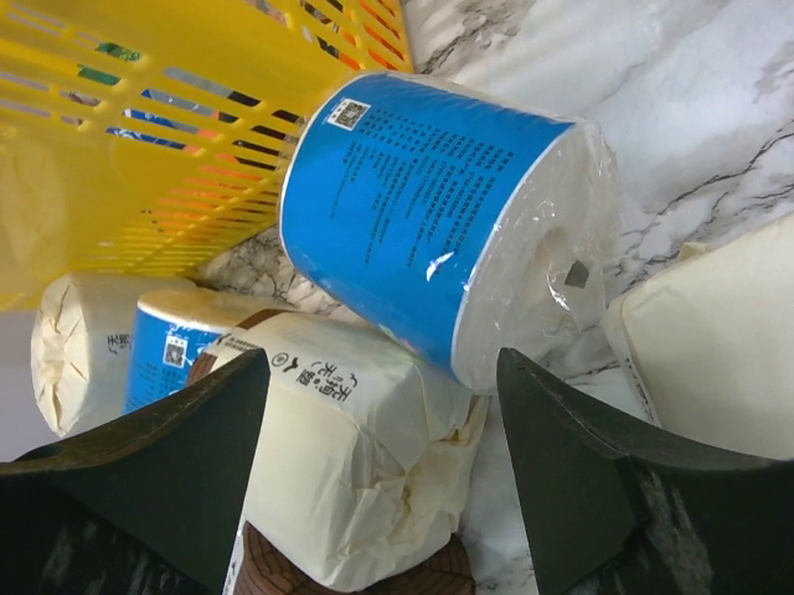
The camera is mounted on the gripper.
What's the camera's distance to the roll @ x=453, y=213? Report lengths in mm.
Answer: That's 156 mm.
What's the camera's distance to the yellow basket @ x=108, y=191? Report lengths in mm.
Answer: That's 238 mm.
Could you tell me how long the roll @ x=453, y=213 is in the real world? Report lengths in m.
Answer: Approximately 0.130 m.
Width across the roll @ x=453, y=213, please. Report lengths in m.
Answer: It measures about 0.093 m.
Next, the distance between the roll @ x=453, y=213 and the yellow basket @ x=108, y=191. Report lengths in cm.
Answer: Roughly 18.3 cm in a straight line.
